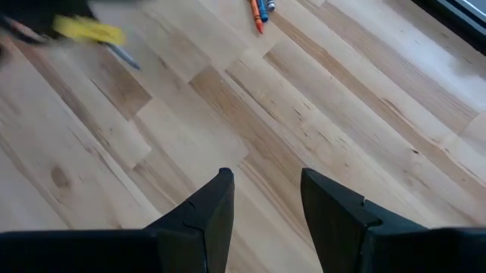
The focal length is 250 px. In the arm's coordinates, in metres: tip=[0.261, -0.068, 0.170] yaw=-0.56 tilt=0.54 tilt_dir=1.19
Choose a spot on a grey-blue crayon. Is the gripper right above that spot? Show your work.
Grey-blue crayon: at (118, 51)
Where the gripper would land: (273, 179)
Gap right in the picture ≈ -0.203 m
Gap up in the picture ≈ 0.166 m
Picture right, in the arm's axes = (cos(yaw), sin(yaw)) = (cos(-0.56), sin(-0.56)) = (0.847, -0.531)
Picture up, in the arm's axes = (-sin(yaw), cos(yaw)) = (0.531, 0.847)
Move = gap right × picture right + gap up × picture up = -0.203 × (0.847, -0.531) + 0.166 × (0.531, 0.847) = (-0.084, 0.248) m
New position = tip + move = (0.261, -0.068) + (-0.084, 0.248) = (0.177, 0.180) m
Length of the move = √((-0.084)² + 0.248²) = 0.262 m
Lined up (within 0.02 m)? 0.262 ≥ 0.02, so no
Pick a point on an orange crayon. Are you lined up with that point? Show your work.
Orange crayon: at (255, 11)
Where the gripper would land: (273, 179)
Gap right in the picture ≈ -0.020 m
Gap up in the picture ≈ 0.211 m
Picture right, in the arm's axes = (cos(yaw), sin(yaw)) = (cos(-0.56), sin(-0.56)) = (0.847, -0.531)
Picture up, in the arm's axes = (-sin(yaw), cos(yaw)) = (0.531, 0.847)
Move = gap right × picture right + gap up × picture up = -0.020 × (0.847, -0.531) + 0.211 × (0.531, 0.847) = (0.095, 0.189) m
New position = tip + move = (0.261, -0.068) + (0.095, 0.189) = (0.356, 0.121) m
Length of the move = √(0.095² + 0.189²) = 0.212 m
Lined up (within 0.02 m)? 0.212 ≥ 0.02, so no
